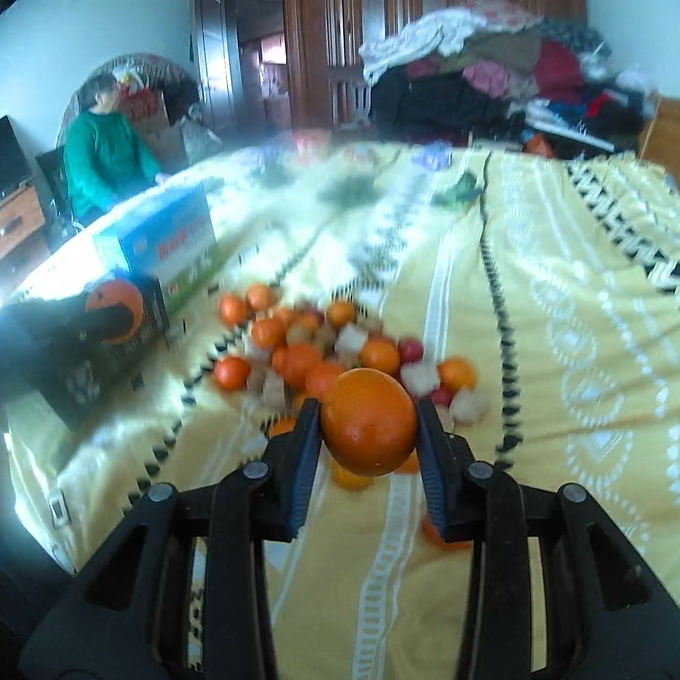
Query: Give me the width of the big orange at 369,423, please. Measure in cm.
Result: 3.3 centimeters
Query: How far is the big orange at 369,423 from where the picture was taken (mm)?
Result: 100 millimeters
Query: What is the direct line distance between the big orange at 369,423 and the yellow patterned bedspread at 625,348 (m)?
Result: 0.382 meters
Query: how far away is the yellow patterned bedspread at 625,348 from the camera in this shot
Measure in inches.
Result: 11.9 inches
